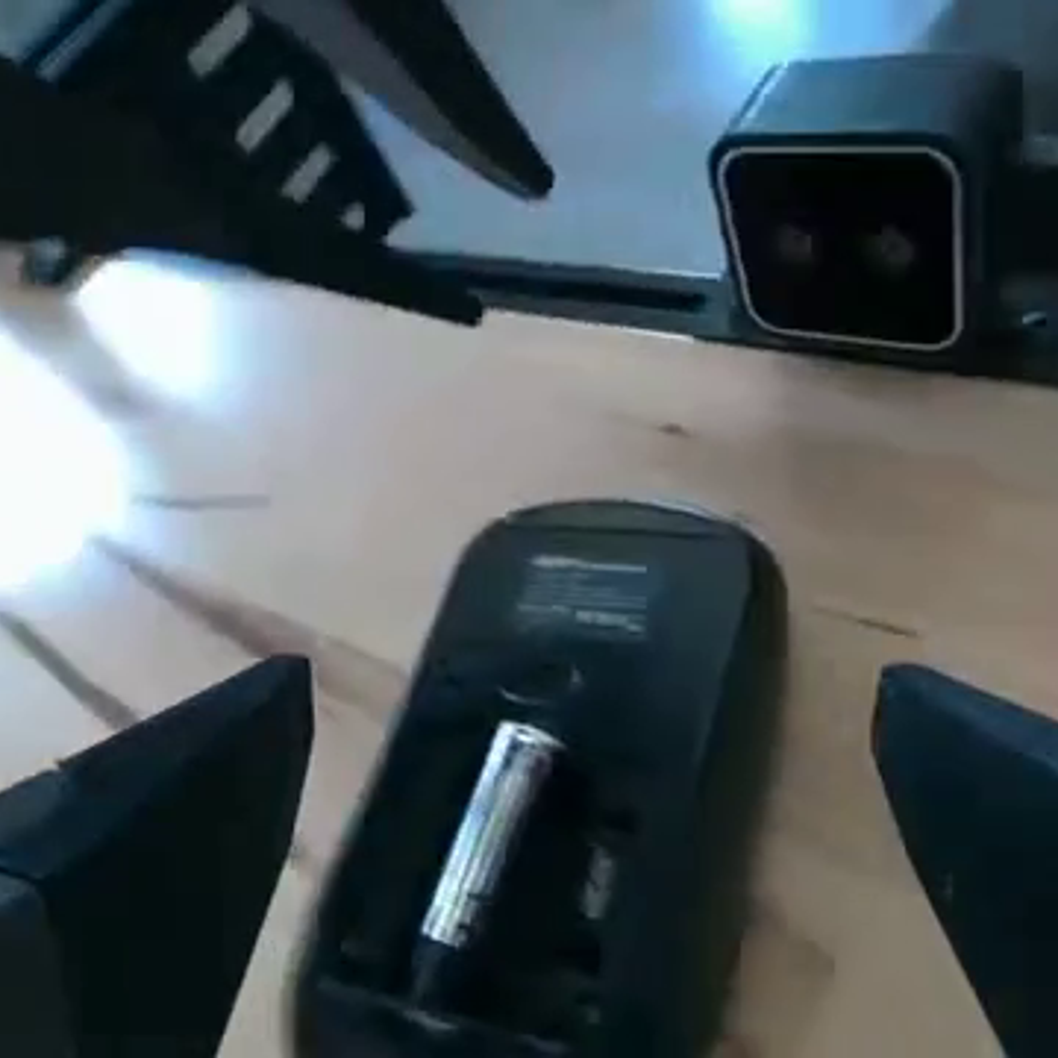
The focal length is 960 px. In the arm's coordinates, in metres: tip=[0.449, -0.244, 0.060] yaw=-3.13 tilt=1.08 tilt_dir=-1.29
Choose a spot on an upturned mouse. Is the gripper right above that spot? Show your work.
Upturned mouse: at (565, 771)
Going straight down, the gripper lands at: (697, 809)
Error right in the picture ≈ -0.018 m
Error up in the picture ≈ 0.007 m
Picture right, in the arm's axes = (cos(yaw), sin(yaw)) = (cos(-3.13), sin(-3.13)) = (-1.000, -0.012)
Picture up, in the arm's axes = (-sin(yaw), cos(yaw)) = (0.012, -1.000)
Move = error right × picture right + error up × picture up = -0.018 × (-1.000, -0.012) + 0.007 × (0.012, -1.000) = (0.018, -0.007) m
Target = tip + move = (0.449, -0.244) + (0.018, -0.007) = (0.467, -0.251) m
Length of the move = √(0.018² + (-0.007)²) = 0.019 m
Lined up (within 0.02 m)? 0.019 < 0.02, so yes
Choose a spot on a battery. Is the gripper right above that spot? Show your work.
Battery: at (489, 839)
Going straight down, the gripper lands at: (697, 809)
Error right in the picture ≈ -0.028 m
Error up in the picture ≈ -0.004 m
Picture right, in the arm's axes = (cos(yaw), sin(yaw)) = (cos(-3.13), sin(-3.13)) = (-1.000, -0.012)
Picture up, in the arm's axes = (-sin(yaw), cos(yaw)) = (0.012, -1.000)
Move = error right × picture right + error up × picture up = -0.028 × (-1.000, -0.012) + (-0.004) × (0.012, -1.000) = (0.028, 0.004) m
Target = tip + move = (0.449, -0.244) + (0.028, 0.004) = (0.477, -0.240) m
Length of the move = √(0.028² + 0.004²) = 0.028 m
Lined up (within 0.02 m)? 0.028 ≥ 0.02, so no
